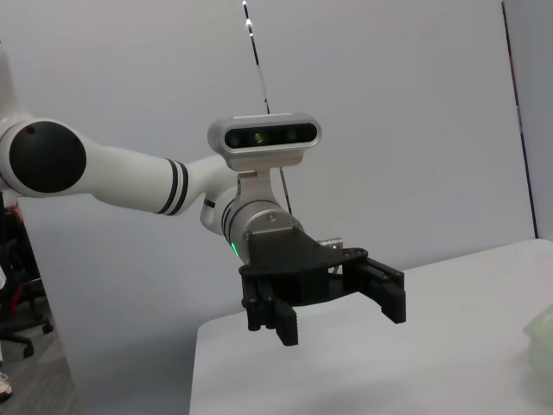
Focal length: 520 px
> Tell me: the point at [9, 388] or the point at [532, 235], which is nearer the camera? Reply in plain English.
the point at [532, 235]
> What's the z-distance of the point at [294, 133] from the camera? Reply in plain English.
Roughly 43.2cm.
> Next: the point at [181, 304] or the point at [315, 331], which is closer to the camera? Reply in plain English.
Looks like the point at [315, 331].
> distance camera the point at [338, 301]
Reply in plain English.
Approximately 80.9cm.
